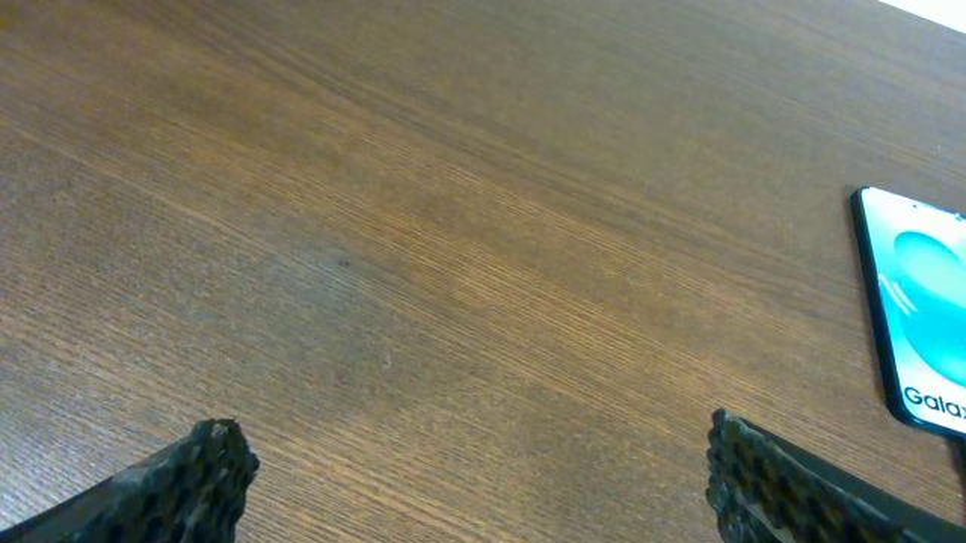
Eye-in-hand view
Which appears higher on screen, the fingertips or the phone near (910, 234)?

the phone near (910, 234)

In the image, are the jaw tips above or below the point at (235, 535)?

above

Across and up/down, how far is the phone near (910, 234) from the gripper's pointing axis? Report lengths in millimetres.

258 to the right, then 36 down

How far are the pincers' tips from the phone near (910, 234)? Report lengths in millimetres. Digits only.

330

